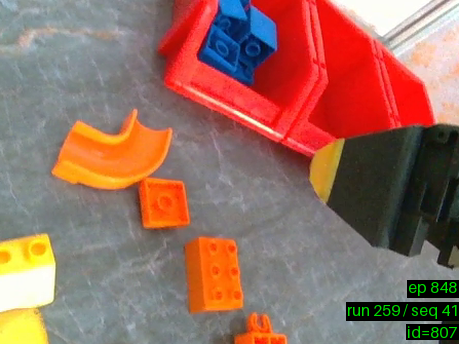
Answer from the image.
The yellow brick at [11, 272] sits 0.137 m from the gripper's fingertips.
